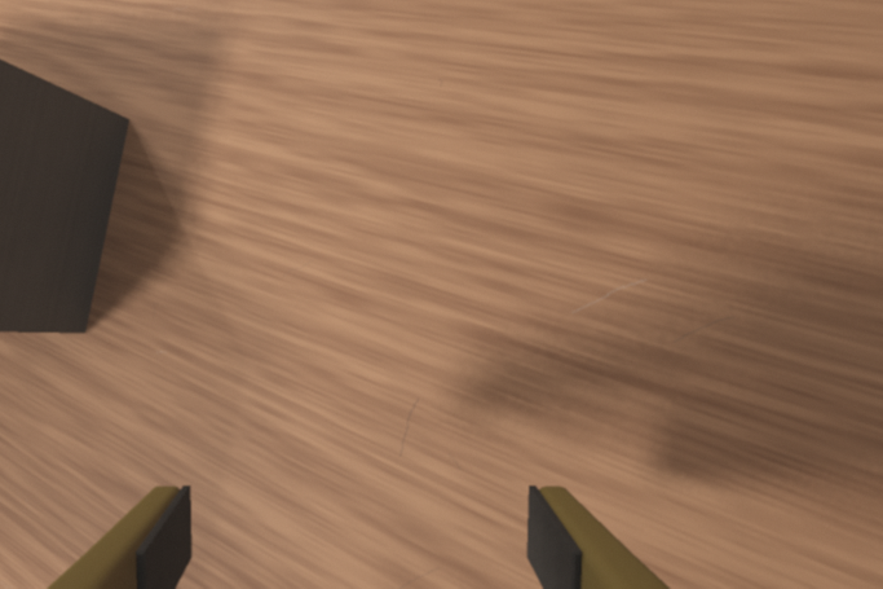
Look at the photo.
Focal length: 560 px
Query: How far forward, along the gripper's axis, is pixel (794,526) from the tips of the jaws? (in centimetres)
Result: 1 cm
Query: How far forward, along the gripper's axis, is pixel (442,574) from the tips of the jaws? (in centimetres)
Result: 4 cm
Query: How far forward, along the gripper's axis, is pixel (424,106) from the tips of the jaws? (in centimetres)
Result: 7 cm
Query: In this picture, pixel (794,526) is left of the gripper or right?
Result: right
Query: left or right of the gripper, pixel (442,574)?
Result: right
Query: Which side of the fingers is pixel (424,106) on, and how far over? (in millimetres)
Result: right: 21 mm
